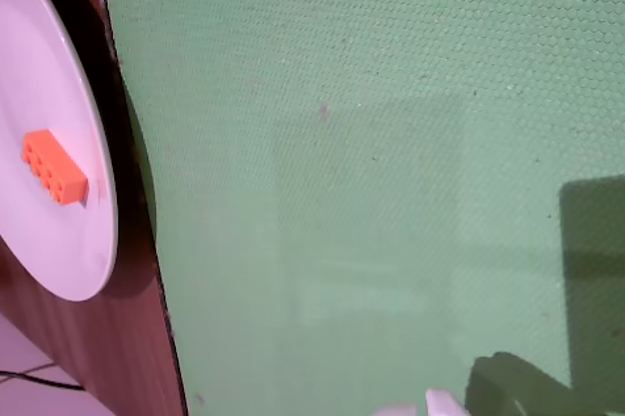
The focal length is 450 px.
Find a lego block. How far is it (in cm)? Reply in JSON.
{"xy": [50, 162], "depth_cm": 22.4}
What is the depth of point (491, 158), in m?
0.105
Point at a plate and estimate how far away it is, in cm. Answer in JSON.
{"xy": [34, 80], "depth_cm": 22.8}
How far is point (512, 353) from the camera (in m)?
0.119
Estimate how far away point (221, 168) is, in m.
0.171
